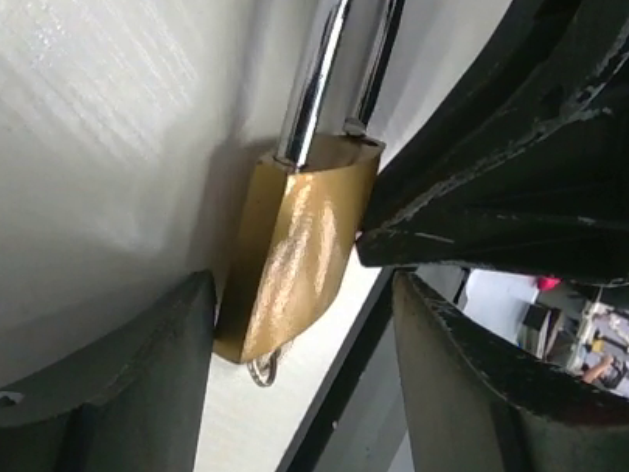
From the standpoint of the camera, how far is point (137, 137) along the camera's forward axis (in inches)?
4.52

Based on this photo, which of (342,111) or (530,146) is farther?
(342,111)

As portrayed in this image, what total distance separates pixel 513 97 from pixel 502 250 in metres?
0.053

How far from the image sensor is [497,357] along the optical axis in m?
0.092

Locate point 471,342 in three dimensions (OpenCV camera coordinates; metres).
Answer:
(0.025, 0.017, 0.099)

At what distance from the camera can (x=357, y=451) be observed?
0.319 meters

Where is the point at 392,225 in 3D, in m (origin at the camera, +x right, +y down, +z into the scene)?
(0.023, -0.003, 0.179)

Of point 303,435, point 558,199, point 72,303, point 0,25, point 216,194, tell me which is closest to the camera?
point 0,25

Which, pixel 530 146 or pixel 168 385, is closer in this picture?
pixel 168 385

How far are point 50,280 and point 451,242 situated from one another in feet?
0.380

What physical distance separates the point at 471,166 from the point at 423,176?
0.057 ft

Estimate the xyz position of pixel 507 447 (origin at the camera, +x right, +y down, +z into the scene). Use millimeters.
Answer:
(20, 22, 64)

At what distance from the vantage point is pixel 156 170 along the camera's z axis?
123 mm

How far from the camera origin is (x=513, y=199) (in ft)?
0.555

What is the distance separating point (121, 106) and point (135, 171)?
0.014 m

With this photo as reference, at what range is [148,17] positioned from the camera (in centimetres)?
10.7

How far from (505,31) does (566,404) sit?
0.121 meters

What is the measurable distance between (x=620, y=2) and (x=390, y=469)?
0.349 m

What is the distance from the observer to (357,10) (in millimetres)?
169

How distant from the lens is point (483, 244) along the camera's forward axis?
0.185m

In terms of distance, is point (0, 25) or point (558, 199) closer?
point (0, 25)

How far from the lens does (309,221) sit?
15.3 centimetres

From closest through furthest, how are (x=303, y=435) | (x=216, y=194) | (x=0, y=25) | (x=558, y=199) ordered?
(x=0, y=25) < (x=216, y=194) < (x=558, y=199) < (x=303, y=435)
